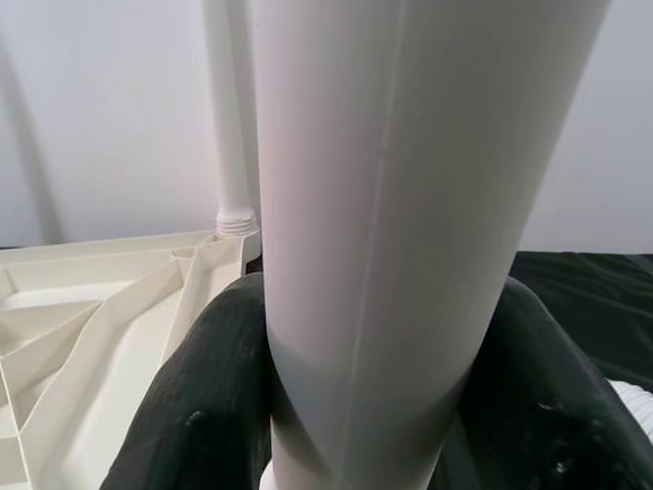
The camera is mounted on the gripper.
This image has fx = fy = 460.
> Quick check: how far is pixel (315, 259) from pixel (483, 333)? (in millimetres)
My estimate is 28 mm.
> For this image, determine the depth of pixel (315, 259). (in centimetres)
I'd say 5.4 cm.
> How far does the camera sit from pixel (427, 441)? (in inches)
Depth: 2.8 in.
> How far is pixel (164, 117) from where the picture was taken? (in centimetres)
51.1 cm from the camera.
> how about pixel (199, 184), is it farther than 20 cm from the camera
yes
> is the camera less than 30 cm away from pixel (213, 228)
no
